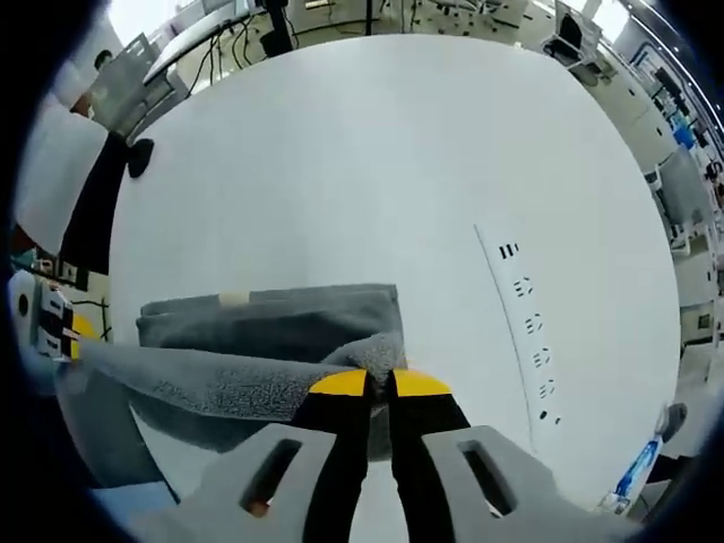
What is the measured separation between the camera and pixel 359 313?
0.20m

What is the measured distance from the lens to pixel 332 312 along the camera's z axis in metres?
0.20

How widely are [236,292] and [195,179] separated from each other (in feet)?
0.60

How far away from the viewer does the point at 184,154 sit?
25.9 centimetres

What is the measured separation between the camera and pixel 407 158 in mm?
246

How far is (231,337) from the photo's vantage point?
0.20 meters

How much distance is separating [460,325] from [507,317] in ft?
0.17

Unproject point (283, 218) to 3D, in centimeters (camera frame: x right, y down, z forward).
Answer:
(-9.1, -4.8, 23.1)

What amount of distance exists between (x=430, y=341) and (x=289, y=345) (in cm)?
12.6

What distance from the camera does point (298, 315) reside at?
0.20 metres

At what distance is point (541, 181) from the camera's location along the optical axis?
243 millimetres

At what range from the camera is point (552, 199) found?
0.24 m

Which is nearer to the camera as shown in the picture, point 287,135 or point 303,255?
point 303,255

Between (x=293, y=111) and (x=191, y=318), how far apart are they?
0.951 feet

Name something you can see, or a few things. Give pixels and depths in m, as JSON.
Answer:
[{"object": "towel", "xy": [272, 329], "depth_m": 0.198}, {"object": "white power strip", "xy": [532, 335], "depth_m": 0.203}]

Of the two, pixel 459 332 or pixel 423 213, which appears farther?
pixel 423 213

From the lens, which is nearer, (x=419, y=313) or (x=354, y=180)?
(x=419, y=313)

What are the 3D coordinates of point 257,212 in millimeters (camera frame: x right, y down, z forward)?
(-124, -57, 233)
